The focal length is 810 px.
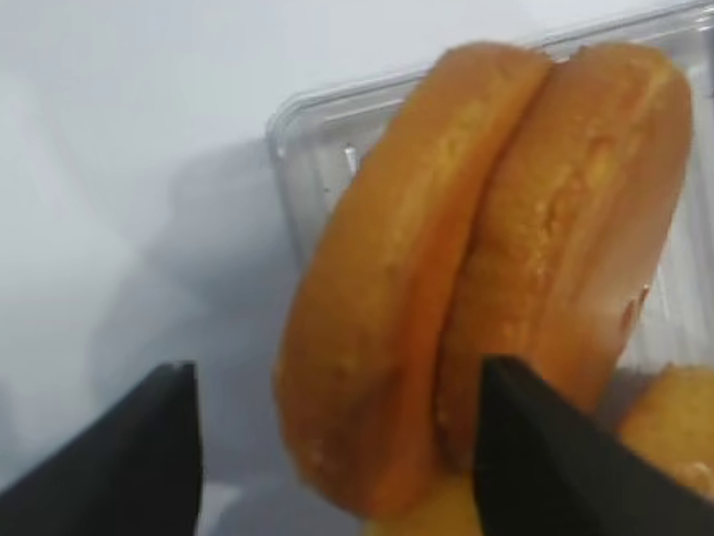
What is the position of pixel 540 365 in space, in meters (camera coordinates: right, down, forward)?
(0.033, 0.018, 0.148)

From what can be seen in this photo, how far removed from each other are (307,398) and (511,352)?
3.7 centimetres

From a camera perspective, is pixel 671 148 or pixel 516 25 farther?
pixel 516 25

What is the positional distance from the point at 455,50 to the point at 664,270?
115 mm

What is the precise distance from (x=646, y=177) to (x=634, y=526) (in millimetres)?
104

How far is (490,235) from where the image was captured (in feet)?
0.462

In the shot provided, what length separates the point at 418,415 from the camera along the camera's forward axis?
0.500 ft

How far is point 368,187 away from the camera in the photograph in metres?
0.129

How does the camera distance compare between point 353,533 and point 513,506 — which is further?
point 353,533

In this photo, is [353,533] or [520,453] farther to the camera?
[353,533]

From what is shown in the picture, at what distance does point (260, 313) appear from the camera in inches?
9.03

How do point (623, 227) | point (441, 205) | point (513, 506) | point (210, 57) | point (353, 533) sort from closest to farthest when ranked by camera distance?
point (513, 506) < point (441, 205) < point (623, 227) < point (210, 57) < point (353, 533)

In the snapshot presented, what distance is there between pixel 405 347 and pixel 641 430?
0.085 meters

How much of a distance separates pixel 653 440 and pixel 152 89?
0.153m

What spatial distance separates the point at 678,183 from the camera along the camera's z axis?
0.201 metres

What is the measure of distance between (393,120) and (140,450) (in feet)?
0.231

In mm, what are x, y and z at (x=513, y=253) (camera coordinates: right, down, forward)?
(26, -2, 139)

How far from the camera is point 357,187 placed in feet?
0.428

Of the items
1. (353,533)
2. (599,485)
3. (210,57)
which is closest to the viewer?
(599,485)

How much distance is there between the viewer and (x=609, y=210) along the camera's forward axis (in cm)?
14.9

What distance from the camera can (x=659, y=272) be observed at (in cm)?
23.1

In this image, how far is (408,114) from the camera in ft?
0.442

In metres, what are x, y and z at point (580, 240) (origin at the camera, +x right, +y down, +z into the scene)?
(0.038, -0.005, 0.142)
